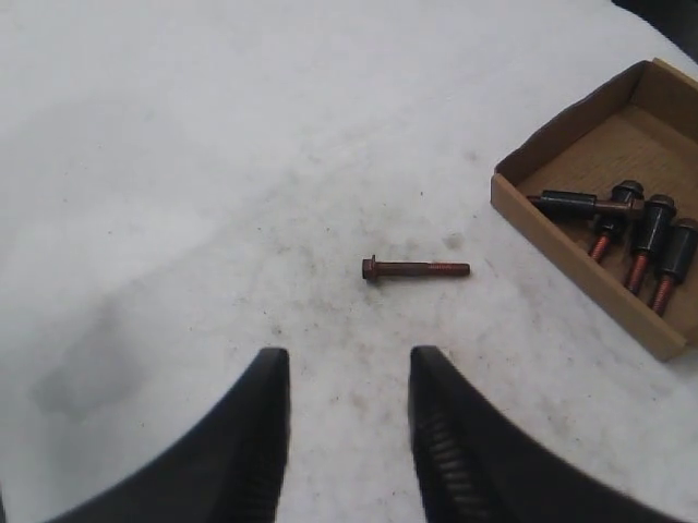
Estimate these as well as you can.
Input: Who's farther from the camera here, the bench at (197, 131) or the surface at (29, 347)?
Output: The bench at (197, 131)
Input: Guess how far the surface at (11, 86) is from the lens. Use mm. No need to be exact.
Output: 521 millimeters
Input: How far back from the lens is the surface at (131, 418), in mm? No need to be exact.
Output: 357 millimeters
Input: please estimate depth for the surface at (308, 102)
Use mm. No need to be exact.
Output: 460 millimeters
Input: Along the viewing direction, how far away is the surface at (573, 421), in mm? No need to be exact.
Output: 319 millimeters
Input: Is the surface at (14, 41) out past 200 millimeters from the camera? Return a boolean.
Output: True
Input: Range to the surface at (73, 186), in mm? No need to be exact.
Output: 453 millimeters
